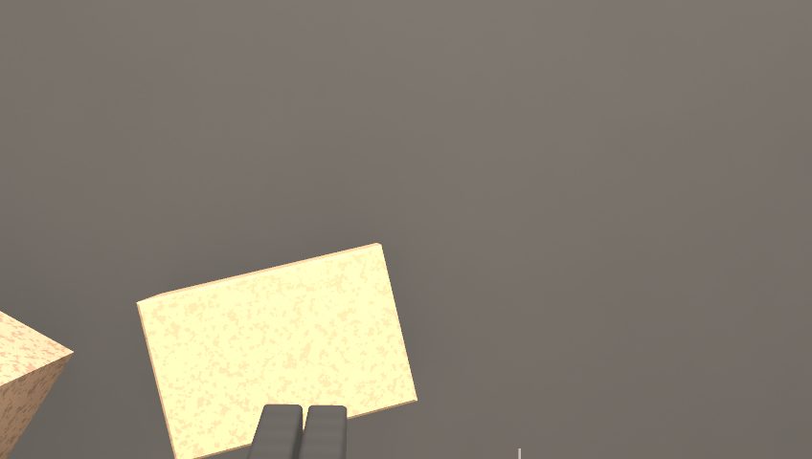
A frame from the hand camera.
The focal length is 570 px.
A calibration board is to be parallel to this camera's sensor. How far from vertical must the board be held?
84°
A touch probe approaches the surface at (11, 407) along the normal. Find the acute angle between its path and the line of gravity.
90°
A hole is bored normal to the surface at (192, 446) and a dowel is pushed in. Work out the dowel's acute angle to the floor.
90°
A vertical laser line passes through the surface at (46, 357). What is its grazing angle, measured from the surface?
0°
